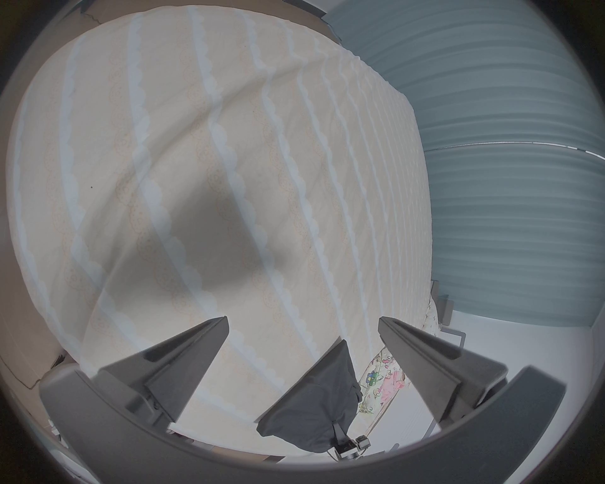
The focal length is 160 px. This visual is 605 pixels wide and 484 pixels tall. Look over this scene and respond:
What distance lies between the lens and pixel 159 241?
107 millimetres

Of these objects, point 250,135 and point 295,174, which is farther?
point 295,174

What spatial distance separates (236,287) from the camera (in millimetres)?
155

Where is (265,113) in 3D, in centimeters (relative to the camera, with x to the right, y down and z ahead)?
(-4.1, -14.8, 15.6)

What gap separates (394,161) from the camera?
1.340 feet

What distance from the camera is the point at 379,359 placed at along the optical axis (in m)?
0.436

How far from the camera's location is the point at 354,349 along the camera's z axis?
0.332 m

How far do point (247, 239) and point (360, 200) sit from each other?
0.731 feet

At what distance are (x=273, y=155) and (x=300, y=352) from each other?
272mm

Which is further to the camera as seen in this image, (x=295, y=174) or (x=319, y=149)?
(x=319, y=149)

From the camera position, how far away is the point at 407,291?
593 millimetres

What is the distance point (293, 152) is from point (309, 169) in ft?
0.102

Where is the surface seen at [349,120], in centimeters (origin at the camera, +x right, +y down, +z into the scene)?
(9.2, -23.3, 26.1)

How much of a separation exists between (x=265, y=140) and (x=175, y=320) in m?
0.203

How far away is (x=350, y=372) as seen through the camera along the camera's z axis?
0.999 feet

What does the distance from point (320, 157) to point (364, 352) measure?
0.476 meters

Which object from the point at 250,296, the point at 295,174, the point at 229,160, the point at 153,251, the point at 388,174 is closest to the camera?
the point at 153,251

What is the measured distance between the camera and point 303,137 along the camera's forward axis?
0.196m

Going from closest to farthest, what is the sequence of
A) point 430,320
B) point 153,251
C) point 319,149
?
point 153,251
point 319,149
point 430,320

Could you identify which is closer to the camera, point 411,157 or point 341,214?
point 341,214

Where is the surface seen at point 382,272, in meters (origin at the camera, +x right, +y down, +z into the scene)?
(0.203, 0.076, 0.380)

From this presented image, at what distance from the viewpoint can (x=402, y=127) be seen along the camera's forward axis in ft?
1.642

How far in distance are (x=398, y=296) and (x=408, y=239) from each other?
0.674 feet
